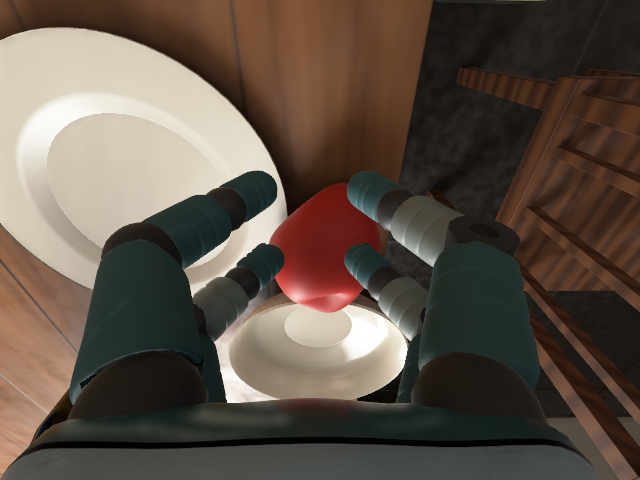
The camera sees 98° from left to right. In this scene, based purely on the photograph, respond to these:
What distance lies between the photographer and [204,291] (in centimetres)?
10.7

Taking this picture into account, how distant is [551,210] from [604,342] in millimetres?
1863

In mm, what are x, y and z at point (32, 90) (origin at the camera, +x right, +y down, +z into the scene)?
(-183, -95, 178)

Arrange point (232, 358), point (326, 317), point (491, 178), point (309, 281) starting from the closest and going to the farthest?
1. point (309, 281)
2. point (232, 358)
3. point (326, 317)
4. point (491, 178)

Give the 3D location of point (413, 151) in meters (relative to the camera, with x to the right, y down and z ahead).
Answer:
(0.346, -0.327, 1.037)

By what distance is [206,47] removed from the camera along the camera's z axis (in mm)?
179

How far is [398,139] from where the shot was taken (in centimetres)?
21.4

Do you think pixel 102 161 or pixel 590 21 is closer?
pixel 102 161

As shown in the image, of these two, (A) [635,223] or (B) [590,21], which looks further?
(B) [590,21]

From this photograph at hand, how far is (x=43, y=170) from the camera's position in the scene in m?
0.217

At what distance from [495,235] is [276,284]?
25.1 centimetres

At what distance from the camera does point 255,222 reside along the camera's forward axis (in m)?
0.239

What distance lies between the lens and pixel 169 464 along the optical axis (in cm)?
2.9

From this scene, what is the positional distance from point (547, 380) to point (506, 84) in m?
2.280

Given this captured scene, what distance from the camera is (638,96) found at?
483 mm

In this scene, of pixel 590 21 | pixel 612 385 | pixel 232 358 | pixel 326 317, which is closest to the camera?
pixel 232 358

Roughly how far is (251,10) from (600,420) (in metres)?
0.706

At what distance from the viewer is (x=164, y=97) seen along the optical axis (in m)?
0.182

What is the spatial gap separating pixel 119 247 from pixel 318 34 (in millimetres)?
177

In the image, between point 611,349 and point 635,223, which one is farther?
point 611,349

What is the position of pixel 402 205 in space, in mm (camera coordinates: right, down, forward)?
(27, -11, 91)

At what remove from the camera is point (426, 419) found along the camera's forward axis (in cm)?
3.6

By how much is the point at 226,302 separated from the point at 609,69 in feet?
4.478
